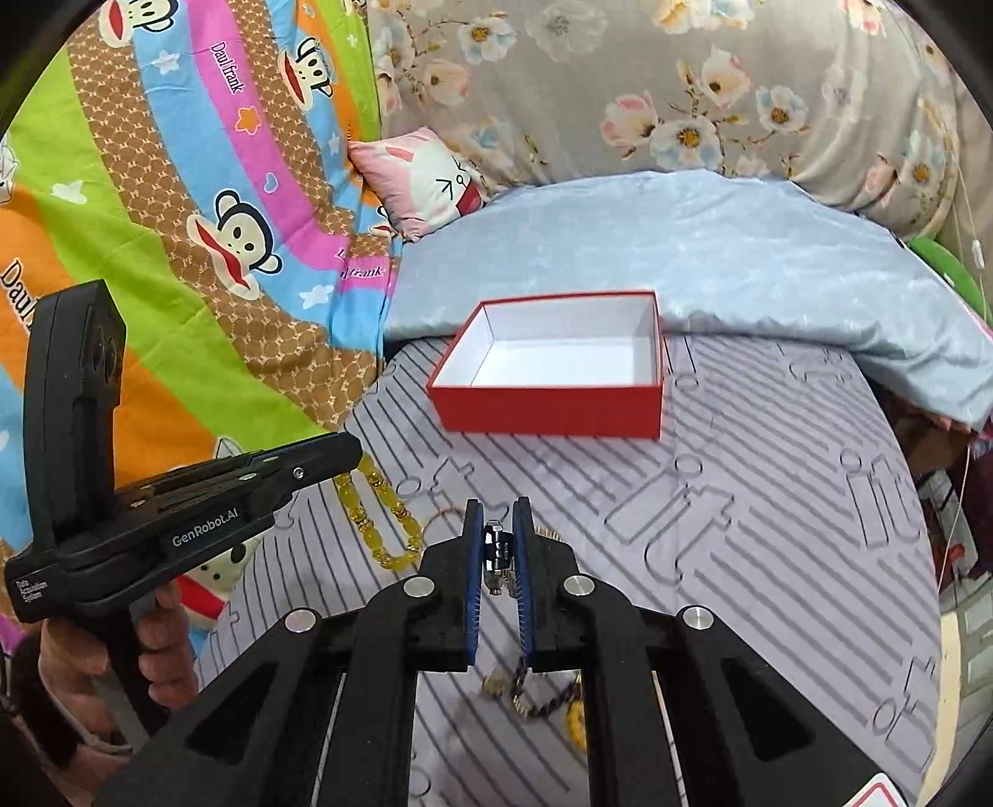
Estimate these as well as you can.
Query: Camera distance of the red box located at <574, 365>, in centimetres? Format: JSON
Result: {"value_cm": 45.6}
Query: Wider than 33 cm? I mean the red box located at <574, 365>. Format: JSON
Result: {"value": false}
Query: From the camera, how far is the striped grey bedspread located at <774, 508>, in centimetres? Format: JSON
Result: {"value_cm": 25.4}
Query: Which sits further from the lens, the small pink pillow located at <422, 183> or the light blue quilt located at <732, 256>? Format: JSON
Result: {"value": "small pink pillow"}
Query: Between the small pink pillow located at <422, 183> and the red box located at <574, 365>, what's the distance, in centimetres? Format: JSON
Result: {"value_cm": 78.8}
